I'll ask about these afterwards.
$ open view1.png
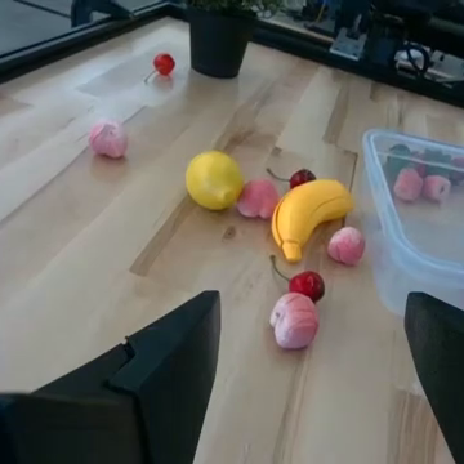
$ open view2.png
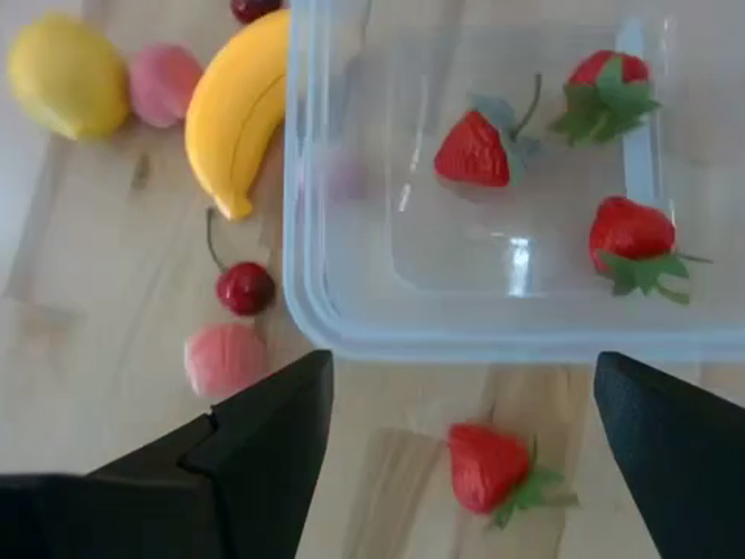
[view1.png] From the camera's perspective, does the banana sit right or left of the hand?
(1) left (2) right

(2)

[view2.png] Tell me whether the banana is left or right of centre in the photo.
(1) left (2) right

(1)

